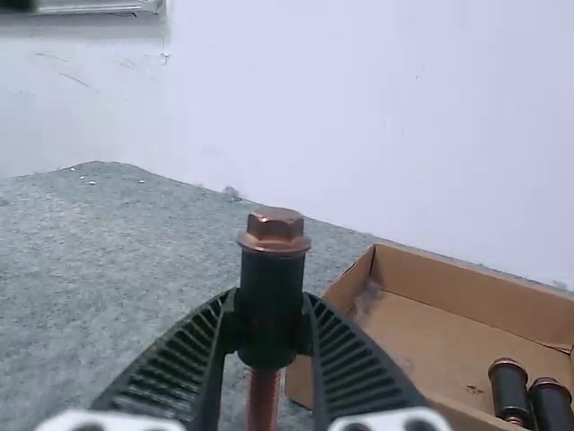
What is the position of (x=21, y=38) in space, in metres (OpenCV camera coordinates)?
(-0.468, -0.304, 0.686)

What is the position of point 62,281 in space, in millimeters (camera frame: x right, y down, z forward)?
(-186, 52, 323)

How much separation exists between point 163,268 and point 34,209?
20.6 cm

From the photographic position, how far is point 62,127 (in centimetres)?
69.4

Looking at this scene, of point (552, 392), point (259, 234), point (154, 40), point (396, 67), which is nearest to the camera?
point (259, 234)

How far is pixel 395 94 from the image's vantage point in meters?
0.434

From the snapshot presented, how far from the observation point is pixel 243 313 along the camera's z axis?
11.7 centimetres

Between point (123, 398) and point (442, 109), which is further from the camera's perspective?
point (442, 109)

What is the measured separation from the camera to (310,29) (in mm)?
457

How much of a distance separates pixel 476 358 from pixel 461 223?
0.182 meters

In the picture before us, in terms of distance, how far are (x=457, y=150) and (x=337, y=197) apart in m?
0.144

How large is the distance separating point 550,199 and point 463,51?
16.7cm

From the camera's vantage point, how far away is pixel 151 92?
23.04 inches

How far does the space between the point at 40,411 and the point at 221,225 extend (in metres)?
0.269

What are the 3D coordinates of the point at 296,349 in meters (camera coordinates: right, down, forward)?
(0.000, 0.040, 0.121)

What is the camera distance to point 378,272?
1.175 ft

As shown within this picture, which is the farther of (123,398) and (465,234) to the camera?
(465,234)

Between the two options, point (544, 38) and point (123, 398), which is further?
point (544, 38)

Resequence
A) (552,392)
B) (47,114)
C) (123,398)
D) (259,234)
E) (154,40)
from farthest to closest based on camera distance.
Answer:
(47,114)
(154,40)
(552,392)
(259,234)
(123,398)

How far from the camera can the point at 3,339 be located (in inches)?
9.99

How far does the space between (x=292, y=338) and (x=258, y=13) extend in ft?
1.499

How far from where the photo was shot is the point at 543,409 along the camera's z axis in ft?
0.710

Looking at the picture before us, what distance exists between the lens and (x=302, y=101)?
48.3 centimetres
